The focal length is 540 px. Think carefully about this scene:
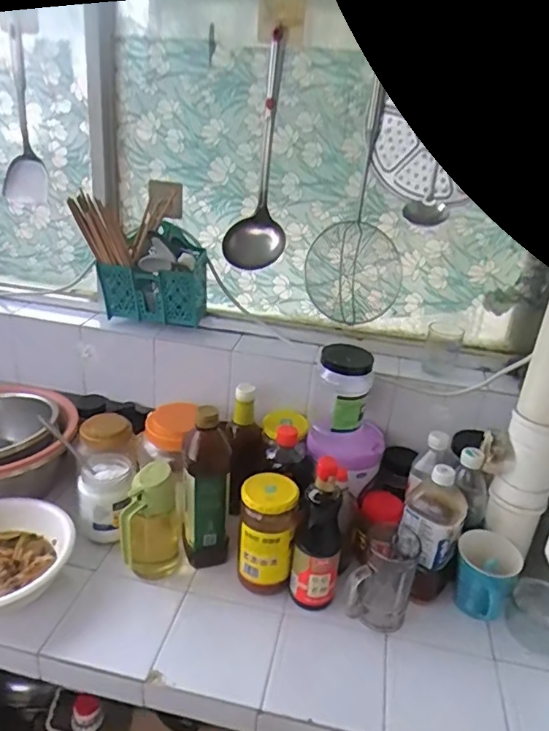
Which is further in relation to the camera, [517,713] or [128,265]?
[128,265]

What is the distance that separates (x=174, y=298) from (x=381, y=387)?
0.398m

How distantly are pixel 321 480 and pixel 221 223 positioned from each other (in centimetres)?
52.0

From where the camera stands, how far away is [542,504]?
0.799 metres

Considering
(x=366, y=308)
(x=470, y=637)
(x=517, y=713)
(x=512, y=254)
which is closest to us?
(x=517, y=713)

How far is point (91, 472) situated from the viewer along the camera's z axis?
0.877 meters

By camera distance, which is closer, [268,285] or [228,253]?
[228,253]

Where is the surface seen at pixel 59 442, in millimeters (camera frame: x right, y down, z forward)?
(-372, 133, 933)

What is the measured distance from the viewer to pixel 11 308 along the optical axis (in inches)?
42.89

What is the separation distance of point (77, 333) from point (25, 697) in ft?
2.398

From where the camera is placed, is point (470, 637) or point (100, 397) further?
point (100, 397)

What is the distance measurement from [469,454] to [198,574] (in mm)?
465

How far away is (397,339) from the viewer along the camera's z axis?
101.3 cm

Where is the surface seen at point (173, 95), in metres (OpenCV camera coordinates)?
(-0.174, -0.465, 0.928)

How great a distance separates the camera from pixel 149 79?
92.7 cm

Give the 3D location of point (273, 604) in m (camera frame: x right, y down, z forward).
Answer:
(-0.002, 0.369, 0.833)

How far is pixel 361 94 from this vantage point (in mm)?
881

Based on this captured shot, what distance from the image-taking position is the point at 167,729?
0.978 m

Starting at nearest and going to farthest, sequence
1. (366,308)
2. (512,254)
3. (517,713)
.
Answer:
(517,713) → (512,254) → (366,308)

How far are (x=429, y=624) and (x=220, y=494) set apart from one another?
1.213 feet

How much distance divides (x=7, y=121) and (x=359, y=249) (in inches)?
27.26

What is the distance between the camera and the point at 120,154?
0.978 m

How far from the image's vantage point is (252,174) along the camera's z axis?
3.137 ft
